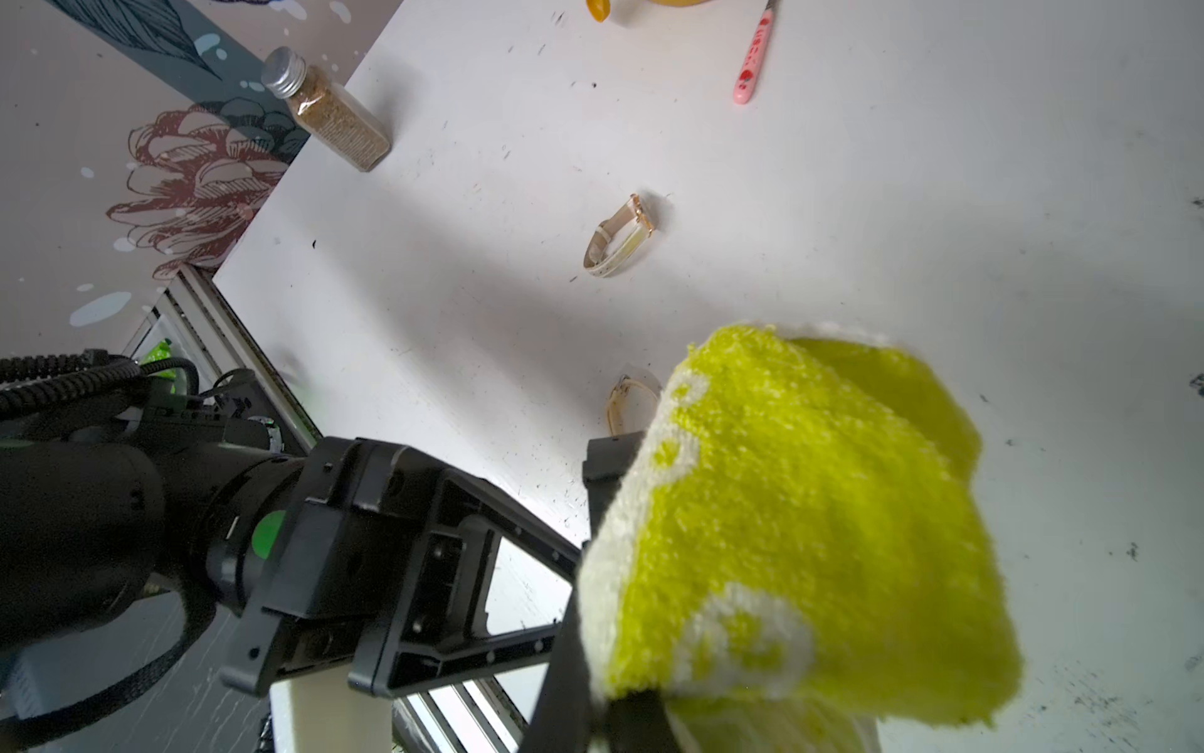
Operator: Work out how long the watch is. In centimeters, please. A rough figure will do. Answer in a sentence.
Robot: I'd put the watch at 7 centimetres.
Operator: What's the depth to the watch in centimeters? A rough figure will do. Tell me briefly.
Robot: Roughly 38 centimetres from the viewpoint.
